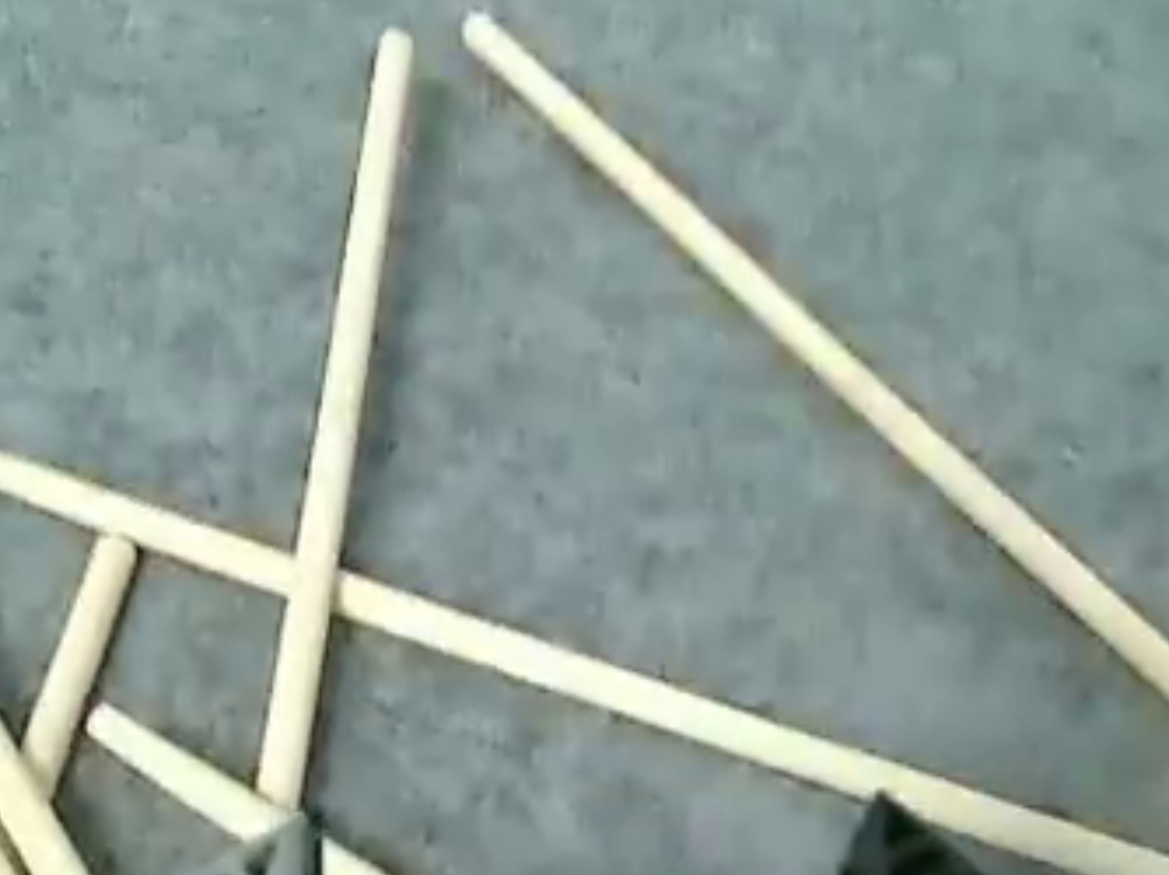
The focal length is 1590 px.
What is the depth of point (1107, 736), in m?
0.171
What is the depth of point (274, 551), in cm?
17.2
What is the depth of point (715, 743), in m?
0.168
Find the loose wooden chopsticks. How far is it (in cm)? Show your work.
Location: (341, 446)
Opposite edges: (278, 801), (397, 30)
Apparent span = √((397 - 278)² + (801 - 30)²) = 780 px
Real span ≈ 9.0 cm
Depth = focal length · real span / apparent span = 1590 · 9.0 / 780 = 18.3 cm
